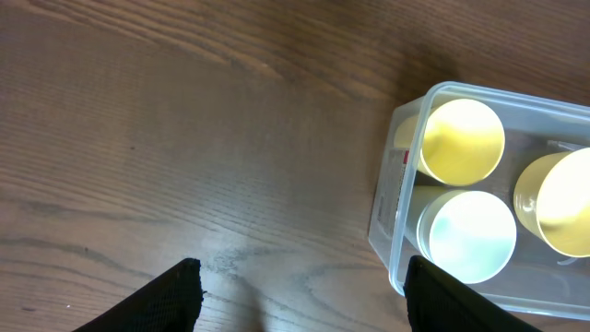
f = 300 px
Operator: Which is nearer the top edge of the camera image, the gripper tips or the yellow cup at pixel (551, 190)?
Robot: the yellow cup at pixel (551, 190)
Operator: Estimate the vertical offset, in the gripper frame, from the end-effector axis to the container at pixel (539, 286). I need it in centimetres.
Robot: 23.1 down
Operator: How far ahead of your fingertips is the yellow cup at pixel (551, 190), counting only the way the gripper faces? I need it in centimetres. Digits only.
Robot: 21.3
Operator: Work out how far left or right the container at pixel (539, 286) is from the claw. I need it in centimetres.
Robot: 30.9 to the right
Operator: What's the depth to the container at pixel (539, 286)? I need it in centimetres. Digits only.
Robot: 37.7
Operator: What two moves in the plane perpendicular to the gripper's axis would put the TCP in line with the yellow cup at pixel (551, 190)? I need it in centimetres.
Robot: 28.2 to the right / 9.6 down
